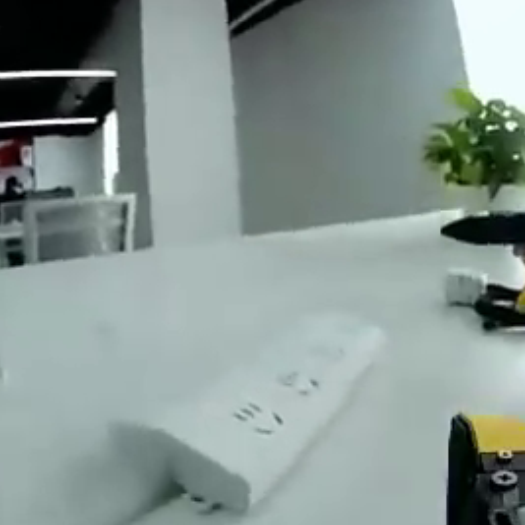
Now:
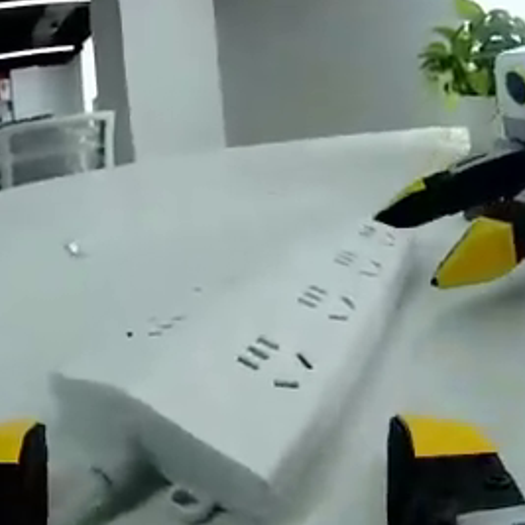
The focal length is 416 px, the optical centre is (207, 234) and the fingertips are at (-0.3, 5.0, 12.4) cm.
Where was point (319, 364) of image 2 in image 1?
[288, 421]
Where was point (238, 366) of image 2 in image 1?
[234, 418]
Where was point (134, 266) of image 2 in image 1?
[164, 346]
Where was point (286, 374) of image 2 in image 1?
[265, 425]
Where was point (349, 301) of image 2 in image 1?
[314, 382]
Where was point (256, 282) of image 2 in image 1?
[259, 361]
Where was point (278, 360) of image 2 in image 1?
[259, 417]
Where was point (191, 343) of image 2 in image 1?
[206, 400]
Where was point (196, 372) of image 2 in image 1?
[207, 419]
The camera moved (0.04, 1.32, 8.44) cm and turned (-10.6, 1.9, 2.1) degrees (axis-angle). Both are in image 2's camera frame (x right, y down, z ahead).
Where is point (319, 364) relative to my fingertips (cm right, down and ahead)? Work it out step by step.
In image 1: (288, 421)
Lens distortion: too large to triangulate
Depth by eye ≈ 13.7 cm
Right of the camera ≈ 3.9 cm
Down from the camera ≈ 4.6 cm
Offset = (right, down, depth) − fingertips = (3.9, 4.6, 13.7) − (-0.3, 5.0, 12.4) = (4.2, -0.4, 1.3) cm
Between the fingers? maybe
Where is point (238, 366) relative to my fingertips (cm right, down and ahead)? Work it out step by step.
In image 1: (234, 418)
Lens distortion: too large to triangulate
Depth by eye ≈ 13.1 cm
Right of the camera = (x − centre x) × depth / focal length = (238 − 207) × 13.1 / 416 = 1.0 cm
Down from the camera = (y − centre y) × depth / focal length = (366 − 234) × 13.1 / 416 = 4.2 cm
Offset = (right, down, depth) − fingertips = (1.0, 4.2, 13.1) − (-0.3, 5.0, 12.4) = (1.3, -0.8, 0.7) cm
Between the fingers? maybe
